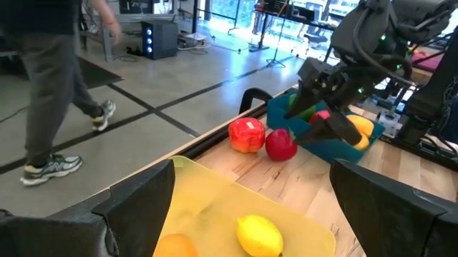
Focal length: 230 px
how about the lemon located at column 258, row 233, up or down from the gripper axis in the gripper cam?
Should be down.
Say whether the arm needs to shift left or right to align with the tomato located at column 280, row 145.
Right, as far as I can tell.
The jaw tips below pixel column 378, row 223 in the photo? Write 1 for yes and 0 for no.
0.
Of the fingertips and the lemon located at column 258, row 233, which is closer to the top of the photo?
The fingertips are nearer the top of the photo than the lemon located at column 258, row 233.
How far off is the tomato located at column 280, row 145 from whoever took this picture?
Maybe 458 mm.
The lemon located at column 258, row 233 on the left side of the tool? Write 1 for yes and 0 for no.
0
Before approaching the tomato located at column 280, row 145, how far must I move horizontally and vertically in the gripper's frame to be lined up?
The gripper should go 86 mm right and 128 mm down.
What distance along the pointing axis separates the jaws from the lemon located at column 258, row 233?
139 mm forward.
